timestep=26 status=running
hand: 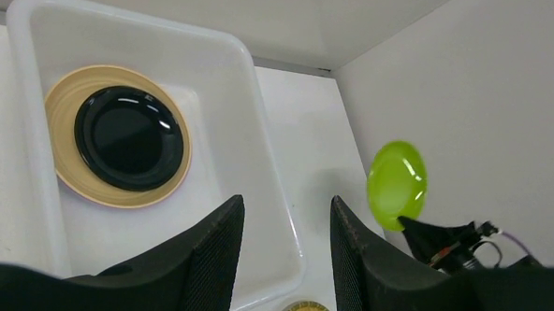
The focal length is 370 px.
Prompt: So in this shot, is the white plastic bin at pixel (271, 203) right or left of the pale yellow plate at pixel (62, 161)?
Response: Right

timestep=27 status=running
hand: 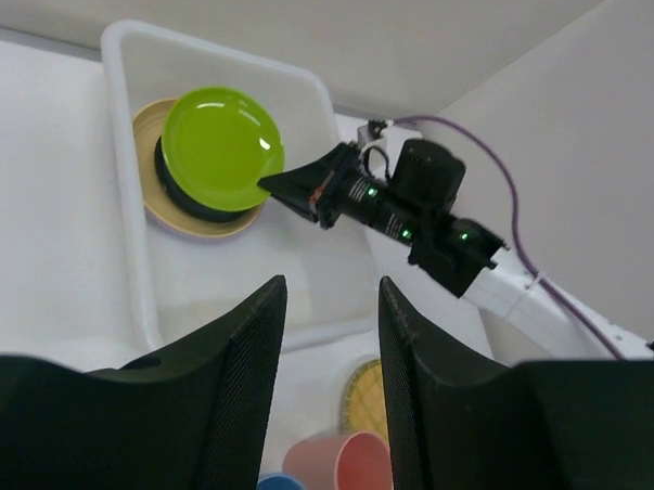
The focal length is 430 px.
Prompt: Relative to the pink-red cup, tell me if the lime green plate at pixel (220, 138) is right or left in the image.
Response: Left

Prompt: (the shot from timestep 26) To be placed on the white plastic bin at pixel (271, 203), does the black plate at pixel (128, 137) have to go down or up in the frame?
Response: Down

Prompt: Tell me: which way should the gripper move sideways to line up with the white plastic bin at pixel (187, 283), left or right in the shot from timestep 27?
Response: Left

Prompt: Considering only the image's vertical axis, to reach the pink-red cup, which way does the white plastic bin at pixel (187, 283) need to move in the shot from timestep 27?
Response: Down

